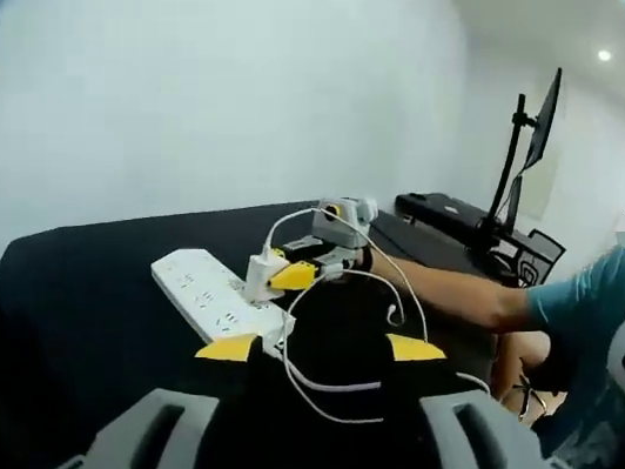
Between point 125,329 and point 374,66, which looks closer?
point 125,329

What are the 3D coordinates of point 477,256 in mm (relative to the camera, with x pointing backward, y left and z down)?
(-720, -568, 82)

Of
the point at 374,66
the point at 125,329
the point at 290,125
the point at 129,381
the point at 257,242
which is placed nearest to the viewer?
the point at 129,381

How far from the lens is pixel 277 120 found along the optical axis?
2.088ft

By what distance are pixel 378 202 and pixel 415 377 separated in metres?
1.263

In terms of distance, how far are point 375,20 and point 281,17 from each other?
0.474 meters

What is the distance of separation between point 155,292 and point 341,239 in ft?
0.906

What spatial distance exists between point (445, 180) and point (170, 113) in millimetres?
2296

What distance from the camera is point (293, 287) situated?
278 mm

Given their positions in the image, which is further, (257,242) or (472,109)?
(472,109)

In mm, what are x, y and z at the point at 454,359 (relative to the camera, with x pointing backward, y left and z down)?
(-288, -206, 185)

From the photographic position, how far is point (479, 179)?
2014mm

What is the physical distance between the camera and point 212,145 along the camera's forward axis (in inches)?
21.01

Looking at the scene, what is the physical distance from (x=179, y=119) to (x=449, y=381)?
587 millimetres

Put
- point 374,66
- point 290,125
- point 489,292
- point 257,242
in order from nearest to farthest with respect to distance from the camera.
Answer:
point 489,292
point 257,242
point 290,125
point 374,66

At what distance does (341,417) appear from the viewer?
19.7 cm

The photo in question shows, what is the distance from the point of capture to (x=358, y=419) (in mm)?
197

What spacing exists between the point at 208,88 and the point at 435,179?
185.4 cm

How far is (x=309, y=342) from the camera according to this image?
0.291 meters

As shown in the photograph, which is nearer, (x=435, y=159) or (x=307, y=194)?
(x=307, y=194)

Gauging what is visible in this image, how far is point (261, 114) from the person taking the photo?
590mm

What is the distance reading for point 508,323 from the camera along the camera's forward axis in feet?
0.911

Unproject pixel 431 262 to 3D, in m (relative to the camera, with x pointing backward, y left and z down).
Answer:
(-0.603, -0.315, 0.077)
